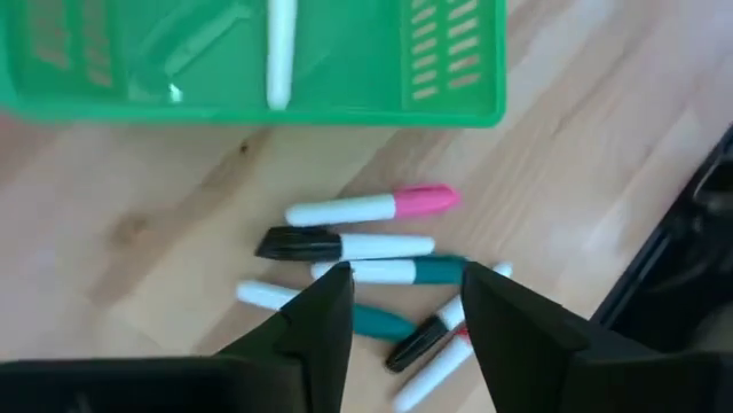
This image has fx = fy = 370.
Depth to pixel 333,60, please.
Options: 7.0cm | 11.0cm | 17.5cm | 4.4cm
17.5cm
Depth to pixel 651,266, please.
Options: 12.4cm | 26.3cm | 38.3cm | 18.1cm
26.3cm
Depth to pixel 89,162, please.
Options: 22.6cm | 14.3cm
14.3cm
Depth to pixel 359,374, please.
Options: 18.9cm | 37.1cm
18.9cm
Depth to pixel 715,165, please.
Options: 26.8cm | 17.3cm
26.8cm
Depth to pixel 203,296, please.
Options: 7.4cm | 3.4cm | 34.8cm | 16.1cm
16.1cm
